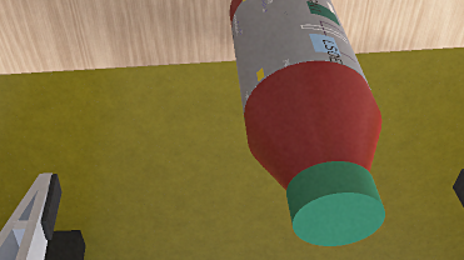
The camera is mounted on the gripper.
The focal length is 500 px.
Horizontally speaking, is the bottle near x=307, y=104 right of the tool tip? yes
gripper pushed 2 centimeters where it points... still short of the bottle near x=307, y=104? yes
